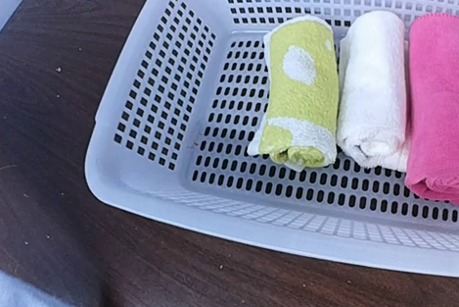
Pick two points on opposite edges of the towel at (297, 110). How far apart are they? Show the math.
True size ≈ 13.8 cm
Edge pixels: (289, 167), (312, 16)
Size in the image = √((312 − 289)² + (167 − 16)²) = 153 px
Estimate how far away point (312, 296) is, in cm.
26.5
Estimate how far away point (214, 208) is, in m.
0.228
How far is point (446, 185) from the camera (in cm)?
21.6
